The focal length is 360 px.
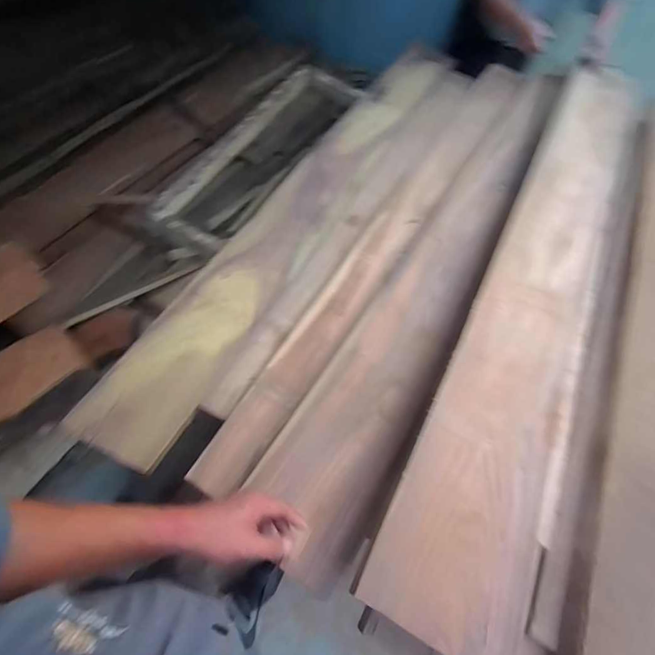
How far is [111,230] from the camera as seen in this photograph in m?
1.511

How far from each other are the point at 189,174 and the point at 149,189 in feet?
2.174

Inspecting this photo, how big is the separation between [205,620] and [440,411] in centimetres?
45.6

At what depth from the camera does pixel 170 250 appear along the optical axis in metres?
1.572

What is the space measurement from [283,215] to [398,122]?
2.218 ft

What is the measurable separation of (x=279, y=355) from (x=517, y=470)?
541 mm

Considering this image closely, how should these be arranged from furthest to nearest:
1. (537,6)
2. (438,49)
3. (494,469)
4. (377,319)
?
(438,49) → (537,6) → (377,319) → (494,469)

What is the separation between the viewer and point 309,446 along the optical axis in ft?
2.336

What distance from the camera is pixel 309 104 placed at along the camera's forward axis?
6.246ft

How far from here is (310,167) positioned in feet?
3.941

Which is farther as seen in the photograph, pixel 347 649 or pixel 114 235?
pixel 114 235

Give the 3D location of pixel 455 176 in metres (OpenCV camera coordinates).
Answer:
(0.429, -0.503, 1.204)

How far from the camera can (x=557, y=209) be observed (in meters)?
0.937

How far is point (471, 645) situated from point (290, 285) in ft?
2.710

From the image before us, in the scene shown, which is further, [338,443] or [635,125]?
[635,125]

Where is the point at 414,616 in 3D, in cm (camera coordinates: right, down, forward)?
(12.3, 41.2, 49.4)

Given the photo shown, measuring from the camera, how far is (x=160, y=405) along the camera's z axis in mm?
786

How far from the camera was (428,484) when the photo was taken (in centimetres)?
58.3

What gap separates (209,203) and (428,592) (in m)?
1.723

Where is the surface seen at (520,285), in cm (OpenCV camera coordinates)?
(43.6, -9.3, 79.7)

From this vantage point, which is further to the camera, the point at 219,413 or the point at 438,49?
the point at 438,49

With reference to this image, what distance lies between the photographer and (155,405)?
783 mm

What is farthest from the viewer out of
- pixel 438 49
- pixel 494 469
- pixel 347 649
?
pixel 438 49
